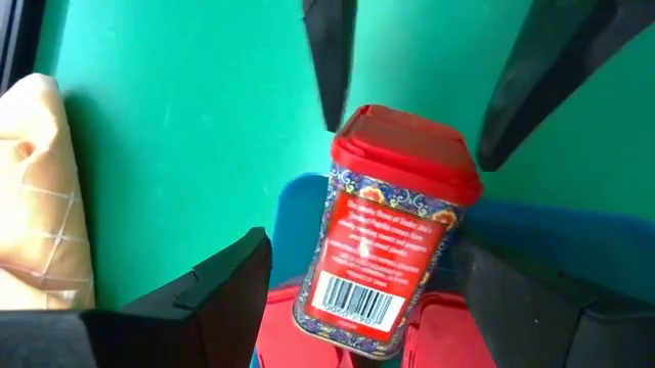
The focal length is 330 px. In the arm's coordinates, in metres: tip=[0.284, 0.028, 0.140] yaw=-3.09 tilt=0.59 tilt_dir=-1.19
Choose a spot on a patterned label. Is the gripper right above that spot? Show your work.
Patterned label: pixel (381, 243)
Going straight down, the gripper lands at: (361, 244)
Offset right in the picture ~ 0.007 m
Offset up in the picture ~ 0.000 m
Picture right, in the arm's axes = (cos(yaw), sin(yaw)) = (cos(-3.09), sin(-3.09)) = (-0.999, -0.052)
Picture up, in the arm's axes = (-sin(yaw), cos(yaw)) = (0.052, -0.999)
Move = offset right * picture right + offset up * picture up = 0.007 * (-0.999, -0.052) + 0.000 * (0.052, -0.999) = (-0.007, 0.000) m
Target = tip + move = (0.284, 0.028) + (-0.007, 0.000) = (0.277, 0.028) m
Length of the move = sqrt((-0.007)**2 + 0.000**2) = 0.007 m
Lined up (within 0.02 m)? 0.007 < 0.02, so yes
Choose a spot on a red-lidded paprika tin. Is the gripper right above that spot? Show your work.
Red-lidded paprika tin: pixel (403, 185)
Going straight down, the gripper lands at: (361, 244)
Offset right in the picture ~ 0.015 m
Offset up in the picture ~ 0.015 m
Picture right, in the arm's axes = (cos(yaw), sin(yaw)) = (cos(-3.09), sin(-3.09)) = (-0.999, -0.052)
Picture up, in the arm's axes = (-sin(yaw), cos(yaw)) = (0.052, -0.999)
Move = offset right * picture right + offset up * picture up = 0.015 * (-0.999, -0.052) + 0.015 * (0.052, -0.999) = (-0.014, -0.016) m
Target = tip + move = (0.284, 0.028) + (-0.014, -0.016) = (0.270, 0.012) m
Length of the move = sqrt((-0.014)**2 + (-0.016)**2) = 0.021 m
Lined up (within 0.02 m)? 0.021 >= 0.02, so no
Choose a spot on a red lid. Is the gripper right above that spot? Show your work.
Red lid: pixel (396, 147)
Going straight down, the gripper lands at: (361, 244)
Offset right in the picture ~ 0.013 m
Offset up in the picture ~ 0.027 m
Picture right, in the arm's axes = (cos(yaw), sin(yaw)) = (cos(-3.09), sin(-3.09)) = (-0.999, -0.052)
Picture up, in the arm's axes = (-sin(yaw), cos(yaw)) = (0.052, -0.999)
Move = offset right * picture right + offset up * picture up = 0.013 * (-0.999, -0.052) + 0.027 * (0.052, -0.999) = (-0.012, -0.028) m
Target = tip + move = (0.284, 0.028) + (-0.012, -0.028) = (0.272, 0.000) m
Length of the move = sqrt((-0.012)**2 + (-0.028)**2) = 0.030 m
Lined up (within 0.02 m)? 0.030 >= 0.02, so no
